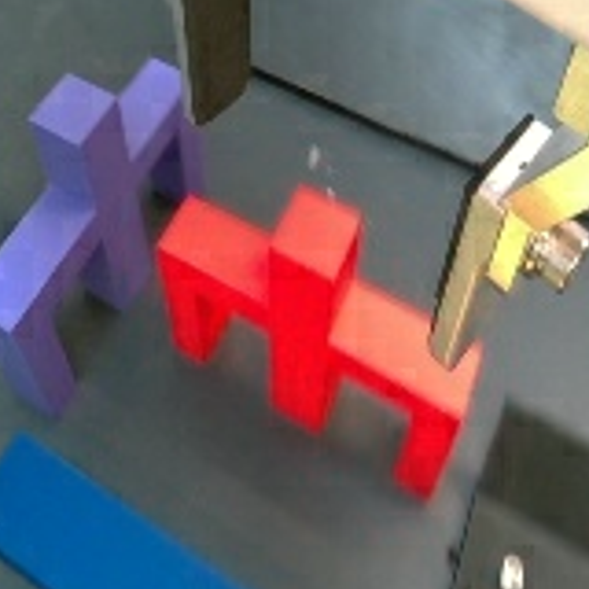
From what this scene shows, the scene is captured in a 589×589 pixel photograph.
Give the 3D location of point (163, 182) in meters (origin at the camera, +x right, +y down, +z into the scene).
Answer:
(-0.086, -0.055, 0.382)

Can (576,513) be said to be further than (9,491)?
Yes

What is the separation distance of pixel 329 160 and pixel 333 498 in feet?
0.61

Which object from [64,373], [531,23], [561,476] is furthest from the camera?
[531,23]

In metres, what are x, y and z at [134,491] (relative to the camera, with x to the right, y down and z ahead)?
(-0.082, 0.076, 0.293)

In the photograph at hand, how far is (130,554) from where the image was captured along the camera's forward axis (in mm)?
242

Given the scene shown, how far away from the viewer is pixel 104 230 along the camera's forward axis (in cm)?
30.2

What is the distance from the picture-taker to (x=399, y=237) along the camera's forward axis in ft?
1.23

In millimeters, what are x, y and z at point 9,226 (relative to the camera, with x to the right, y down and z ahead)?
(-171, -31, 343)

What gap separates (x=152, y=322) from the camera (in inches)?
13.47

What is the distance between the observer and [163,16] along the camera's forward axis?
1.445ft

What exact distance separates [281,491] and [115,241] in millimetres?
136

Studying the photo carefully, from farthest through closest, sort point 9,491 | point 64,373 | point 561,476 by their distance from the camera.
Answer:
1. point 64,373
2. point 561,476
3. point 9,491

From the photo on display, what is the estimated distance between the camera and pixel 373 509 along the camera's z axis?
29.2 centimetres

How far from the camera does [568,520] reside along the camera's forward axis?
0.912 feet

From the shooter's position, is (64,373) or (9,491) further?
(64,373)

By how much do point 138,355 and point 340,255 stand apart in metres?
0.15

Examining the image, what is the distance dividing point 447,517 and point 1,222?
0.28 meters

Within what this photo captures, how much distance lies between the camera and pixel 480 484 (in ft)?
0.95

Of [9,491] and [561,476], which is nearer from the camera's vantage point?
[9,491]

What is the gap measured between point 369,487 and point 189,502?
0.09 metres

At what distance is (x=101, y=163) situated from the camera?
11.20 inches

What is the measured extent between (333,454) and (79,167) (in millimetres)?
168
